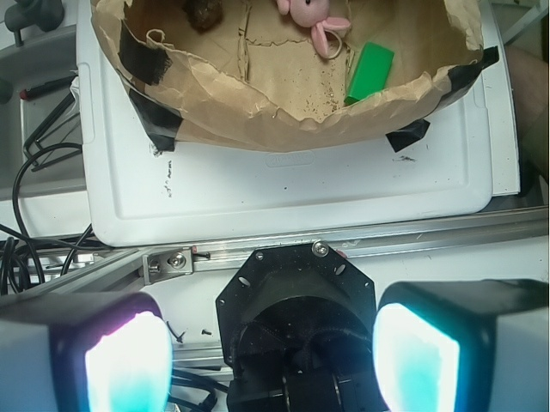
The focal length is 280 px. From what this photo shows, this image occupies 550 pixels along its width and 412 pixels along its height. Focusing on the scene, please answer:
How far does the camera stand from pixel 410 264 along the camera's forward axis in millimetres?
274

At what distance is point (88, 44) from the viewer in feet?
0.854

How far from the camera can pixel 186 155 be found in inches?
10.55

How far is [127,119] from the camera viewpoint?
267 mm

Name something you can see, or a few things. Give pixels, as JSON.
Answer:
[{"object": "rock", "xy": [204, 13]}, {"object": "white tray", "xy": [284, 184]}]

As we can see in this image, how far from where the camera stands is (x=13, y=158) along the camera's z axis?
0.314 m
